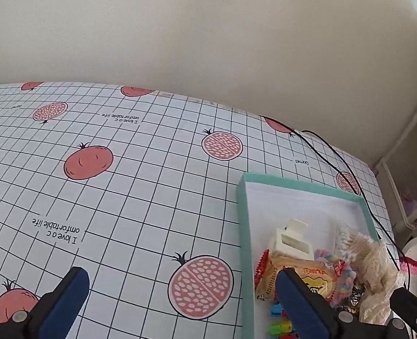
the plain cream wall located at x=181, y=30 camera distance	397 millimeters
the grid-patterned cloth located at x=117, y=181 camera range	258 millimeters
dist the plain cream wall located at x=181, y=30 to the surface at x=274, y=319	506 millimeters
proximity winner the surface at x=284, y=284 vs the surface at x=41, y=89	the surface at x=284, y=284
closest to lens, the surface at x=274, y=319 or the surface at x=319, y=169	the surface at x=274, y=319
